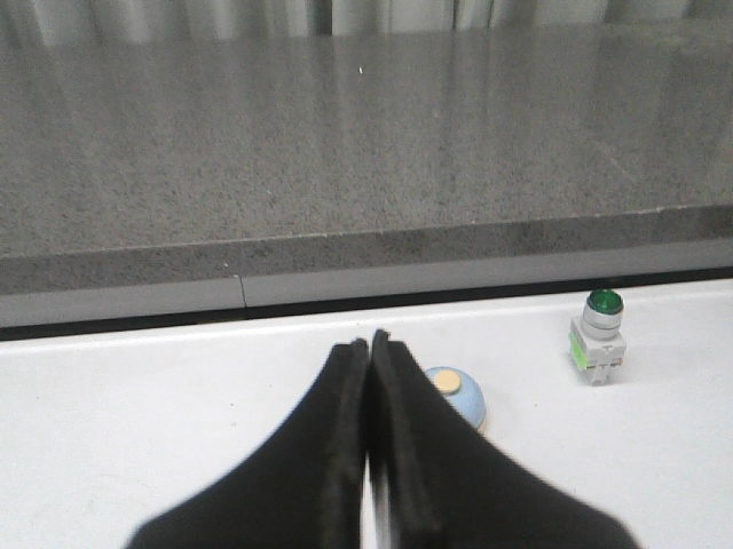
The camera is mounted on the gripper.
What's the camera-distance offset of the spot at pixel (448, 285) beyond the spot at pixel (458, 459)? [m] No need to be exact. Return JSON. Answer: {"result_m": 0.47}
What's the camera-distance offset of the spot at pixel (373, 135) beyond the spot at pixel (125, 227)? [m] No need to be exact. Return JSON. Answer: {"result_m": 0.15}
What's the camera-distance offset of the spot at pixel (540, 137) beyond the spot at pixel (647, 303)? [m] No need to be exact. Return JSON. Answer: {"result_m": 0.09}
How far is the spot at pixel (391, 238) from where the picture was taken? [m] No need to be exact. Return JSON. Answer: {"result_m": 0.48}
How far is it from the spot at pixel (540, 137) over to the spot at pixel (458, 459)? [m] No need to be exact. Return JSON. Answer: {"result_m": 0.59}
